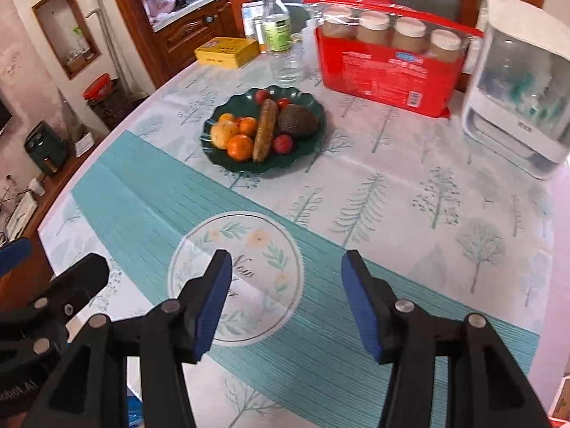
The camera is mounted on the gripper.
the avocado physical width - 7.1 cm
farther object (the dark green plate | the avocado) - The dark green plate
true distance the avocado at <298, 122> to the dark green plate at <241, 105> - 17.2 cm
